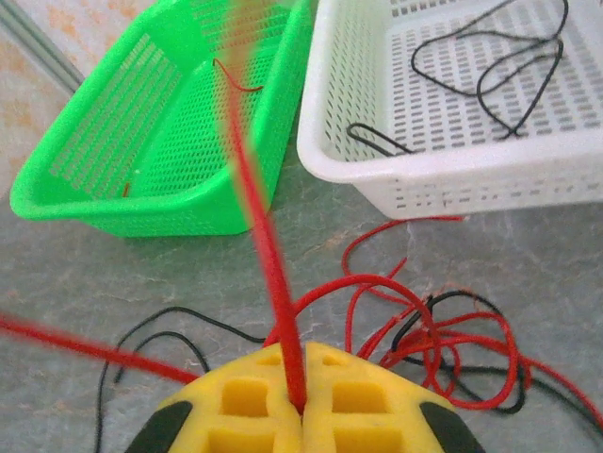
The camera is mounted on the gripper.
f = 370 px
[request] From where this photo was taken, how far away is the spot at pixel (x=348, y=57)? Use cm. Answer in JSON.
[reply] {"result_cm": 31.7}
[request] From where this photo was taken, how far away is the counter seen at (x=93, y=274)? Use cm. Answer in JSON.
[reply] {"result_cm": 38.5}
[request] From where this photo was taken, how far away is the spot at pixel (x=209, y=227)? Use cm. Answer in JSON.
[reply] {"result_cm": 32.4}
[request] From where this photo was taken, how far away is the spot at pixel (x=395, y=364)? Use cm. Answer in JSON.
[reply] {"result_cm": 23.8}
[request] From where this photo was taken, how far away is the spot at pixel (x=546, y=31)? Use cm. Answer in JSON.
[reply] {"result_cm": 34.6}
[request] From where this photo was taken, how far away is the spot at pixel (x=346, y=239)? Use cm. Answer in JSON.
[reply] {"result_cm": 30.3}
[request] The spot at pixel (x=140, y=201) or the spot at pixel (x=561, y=65): which one is nearer the camera? Answer in JSON.
[reply] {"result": "spot at pixel (x=140, y=201)"}
